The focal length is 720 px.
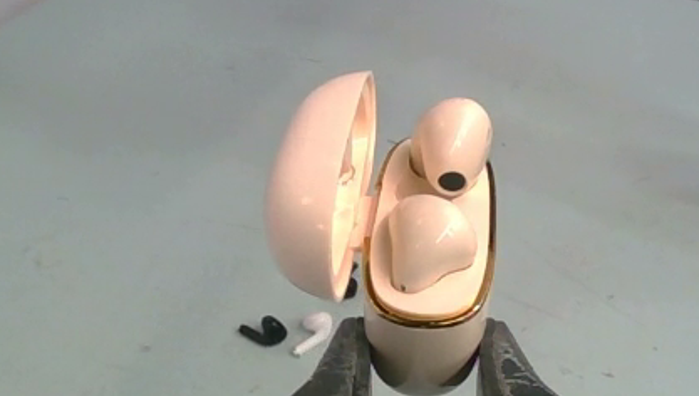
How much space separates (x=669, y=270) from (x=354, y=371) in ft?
1.312

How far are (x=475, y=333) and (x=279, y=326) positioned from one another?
13.25 inches

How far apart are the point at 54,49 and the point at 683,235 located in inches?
22.79

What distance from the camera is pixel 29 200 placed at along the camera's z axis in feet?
1.853

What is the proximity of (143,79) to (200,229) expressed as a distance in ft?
0.666

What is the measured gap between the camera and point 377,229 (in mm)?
123

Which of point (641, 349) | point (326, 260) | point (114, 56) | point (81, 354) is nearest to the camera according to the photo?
point (326, 260)

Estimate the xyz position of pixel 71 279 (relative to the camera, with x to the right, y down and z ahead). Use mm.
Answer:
(-182, 55, 502)

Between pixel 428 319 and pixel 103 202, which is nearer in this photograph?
pixel 428 319

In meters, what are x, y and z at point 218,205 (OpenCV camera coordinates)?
(-0.093, 0.006, 0.541)

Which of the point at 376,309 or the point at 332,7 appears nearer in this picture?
the point at 376,309

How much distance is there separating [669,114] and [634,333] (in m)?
0.229

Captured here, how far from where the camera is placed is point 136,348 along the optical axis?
455 mm

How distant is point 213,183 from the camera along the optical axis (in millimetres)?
558

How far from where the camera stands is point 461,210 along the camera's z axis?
12.7 centimetres

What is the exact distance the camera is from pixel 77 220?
544 millimetres

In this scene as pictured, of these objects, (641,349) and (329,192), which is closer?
(329,192)

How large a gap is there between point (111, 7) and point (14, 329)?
39.6cm

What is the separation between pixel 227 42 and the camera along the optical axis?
0.699m

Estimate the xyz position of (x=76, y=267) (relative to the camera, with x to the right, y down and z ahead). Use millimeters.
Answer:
(-182, 48, 510)

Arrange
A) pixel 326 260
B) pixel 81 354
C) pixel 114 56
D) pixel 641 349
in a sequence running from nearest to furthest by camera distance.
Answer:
1. pixel 326 260
2. pixel 641 349
3. pixel 81 354
4. pixel 114 56

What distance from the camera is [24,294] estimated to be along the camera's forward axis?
1.631 feet

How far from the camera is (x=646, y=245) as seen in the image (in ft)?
1.546
